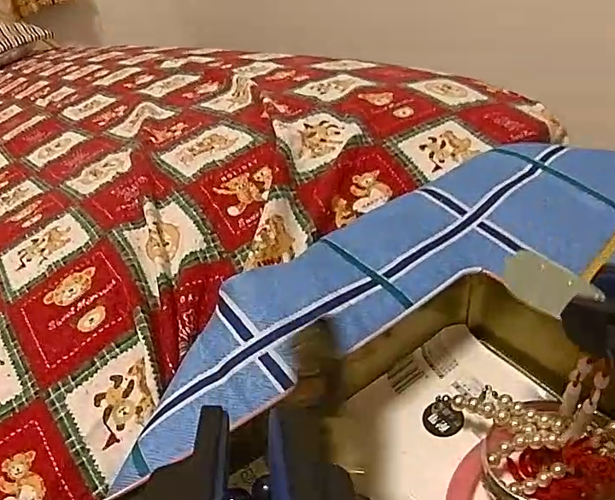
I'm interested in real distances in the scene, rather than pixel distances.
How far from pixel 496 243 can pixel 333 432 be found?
6.06 inches

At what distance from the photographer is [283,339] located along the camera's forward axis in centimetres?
25.2

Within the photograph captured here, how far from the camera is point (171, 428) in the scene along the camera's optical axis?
229 millimetres

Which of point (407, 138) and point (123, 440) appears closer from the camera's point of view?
point (123, 440)

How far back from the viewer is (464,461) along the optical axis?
198 millimetres

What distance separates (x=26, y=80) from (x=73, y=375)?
1.098m

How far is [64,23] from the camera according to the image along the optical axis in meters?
1.899

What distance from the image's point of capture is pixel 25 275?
369mm

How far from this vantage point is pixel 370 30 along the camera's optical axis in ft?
5.185

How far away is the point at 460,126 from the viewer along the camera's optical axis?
1.494 feet

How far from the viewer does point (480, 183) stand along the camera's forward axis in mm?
335

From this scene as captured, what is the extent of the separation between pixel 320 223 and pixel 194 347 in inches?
5.39

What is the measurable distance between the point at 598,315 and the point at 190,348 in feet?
0.739

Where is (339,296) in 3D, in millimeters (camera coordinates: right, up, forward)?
(17, -24, 272)

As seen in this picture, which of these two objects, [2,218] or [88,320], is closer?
[88,320]

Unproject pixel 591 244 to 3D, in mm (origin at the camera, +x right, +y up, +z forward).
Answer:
(170, 6, 281)

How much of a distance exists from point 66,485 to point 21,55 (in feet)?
5.516

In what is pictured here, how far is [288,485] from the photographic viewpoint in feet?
0.294

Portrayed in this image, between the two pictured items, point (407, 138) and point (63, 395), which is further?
point (407, 138)

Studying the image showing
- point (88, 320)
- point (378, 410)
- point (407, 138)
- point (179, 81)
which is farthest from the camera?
point (179, 81)

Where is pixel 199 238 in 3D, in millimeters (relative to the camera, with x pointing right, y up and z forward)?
(-74, 9, 356)

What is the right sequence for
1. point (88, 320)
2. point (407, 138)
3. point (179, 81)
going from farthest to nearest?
point (179, 81)
point (407, 138)
point (88, 320)

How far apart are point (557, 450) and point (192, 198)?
0.312m
